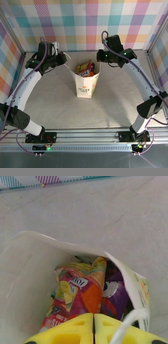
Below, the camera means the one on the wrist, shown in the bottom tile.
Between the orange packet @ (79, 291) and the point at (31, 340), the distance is 131 millimeters.
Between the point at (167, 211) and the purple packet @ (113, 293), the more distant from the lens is the point at (167, 211).
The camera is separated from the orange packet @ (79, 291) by 196 millimeters.
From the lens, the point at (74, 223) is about 508 millimeters away.
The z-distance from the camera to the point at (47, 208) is 573 millimeters.
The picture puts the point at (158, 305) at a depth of 357 millimeters.
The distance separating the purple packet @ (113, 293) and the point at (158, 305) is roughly 200 millimeters.
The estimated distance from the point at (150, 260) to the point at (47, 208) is 366 millimeters.
